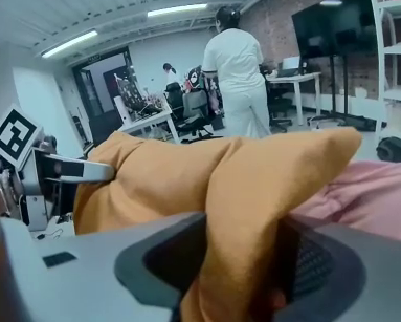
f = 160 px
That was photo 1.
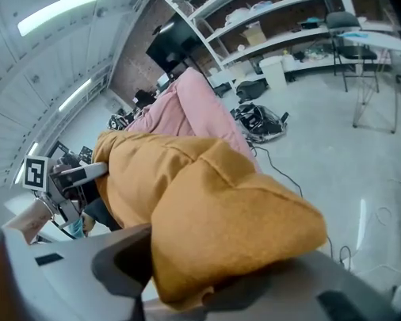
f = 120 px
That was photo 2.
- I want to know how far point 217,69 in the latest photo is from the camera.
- 87.5 inches
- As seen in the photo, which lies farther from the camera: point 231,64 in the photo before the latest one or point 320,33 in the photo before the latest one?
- point 320,33 in the photo before the latest one
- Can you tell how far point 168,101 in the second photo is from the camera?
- 19.2 inches
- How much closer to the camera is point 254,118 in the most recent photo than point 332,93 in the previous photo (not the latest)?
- 11.8 inches
